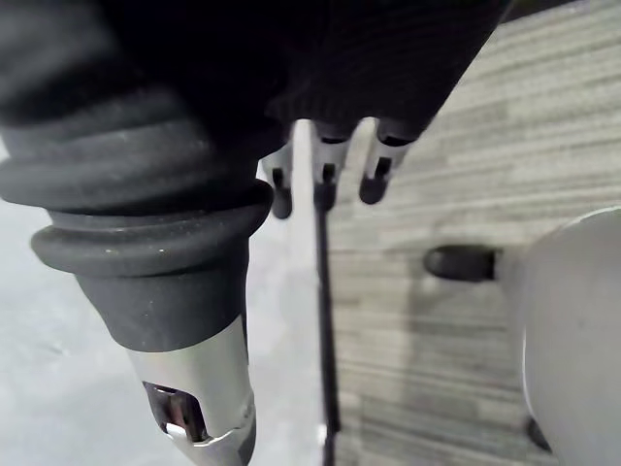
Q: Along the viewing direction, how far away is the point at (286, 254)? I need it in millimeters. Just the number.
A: 539
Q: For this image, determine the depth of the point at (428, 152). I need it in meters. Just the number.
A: 0.546
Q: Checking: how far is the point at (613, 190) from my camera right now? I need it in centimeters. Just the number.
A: 41.5
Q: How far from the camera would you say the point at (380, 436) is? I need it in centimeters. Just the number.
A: 58.9
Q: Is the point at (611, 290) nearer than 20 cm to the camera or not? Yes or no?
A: yes
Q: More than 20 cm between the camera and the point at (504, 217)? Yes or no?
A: yes
